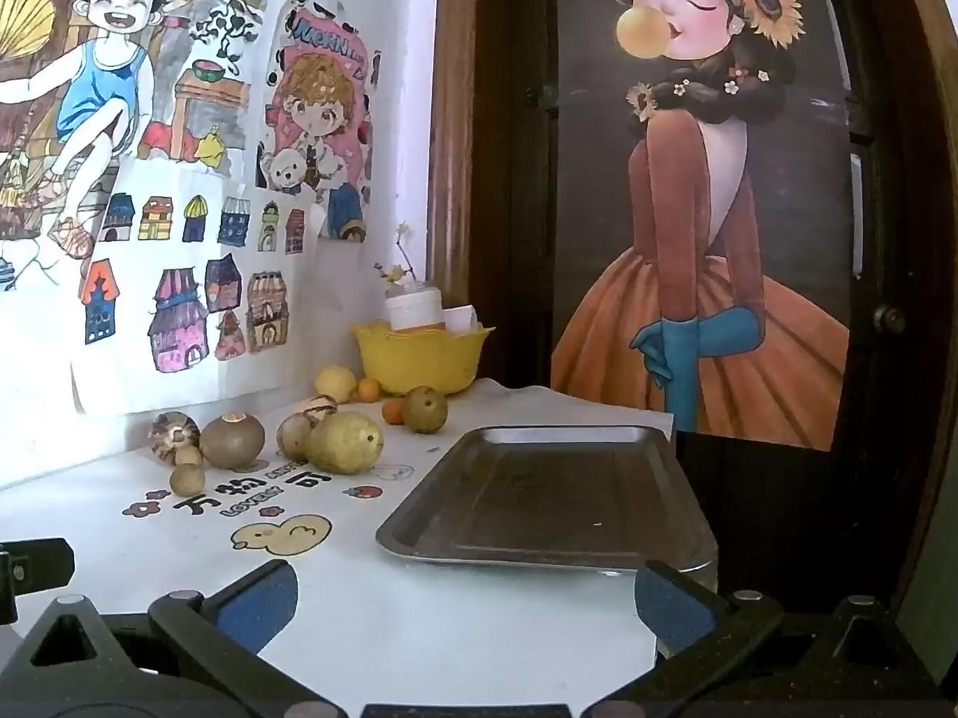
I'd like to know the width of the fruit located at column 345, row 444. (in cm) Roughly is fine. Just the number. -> 6
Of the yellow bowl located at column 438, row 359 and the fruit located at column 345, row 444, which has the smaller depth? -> fruit
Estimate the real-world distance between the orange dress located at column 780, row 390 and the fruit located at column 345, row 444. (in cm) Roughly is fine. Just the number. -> 83
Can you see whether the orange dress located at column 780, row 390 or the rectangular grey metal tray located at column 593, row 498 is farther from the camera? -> orange dress
